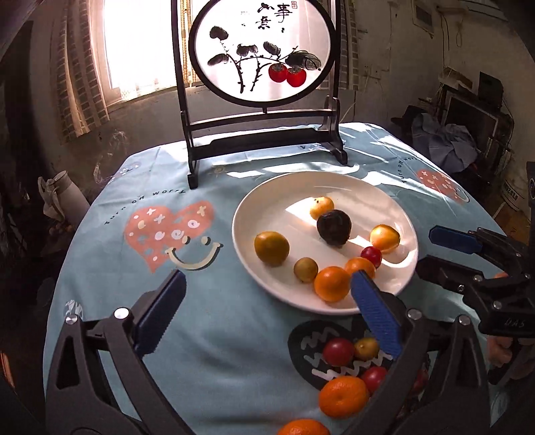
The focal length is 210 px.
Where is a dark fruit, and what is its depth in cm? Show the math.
Position in the image: (333, 225)
Endpoints: (323, 238), (347, 214)
Size in pixels = sqrt((347 - 323)**2 + (238 - 214)**2) = 34 px
True size ~ 4.4 cm
Depth = focal length * true size / size in pixels = 210 * 4.4 / 34 = 27.2 cm
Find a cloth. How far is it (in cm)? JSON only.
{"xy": [221, 354], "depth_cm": 16.7}
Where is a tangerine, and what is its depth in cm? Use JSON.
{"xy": [331, 283], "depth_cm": 18.6}
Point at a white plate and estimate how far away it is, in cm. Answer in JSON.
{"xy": [277, 206], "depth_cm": 32.4}
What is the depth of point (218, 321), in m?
0.195
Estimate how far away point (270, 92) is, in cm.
38.3
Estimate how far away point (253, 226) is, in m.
0.288
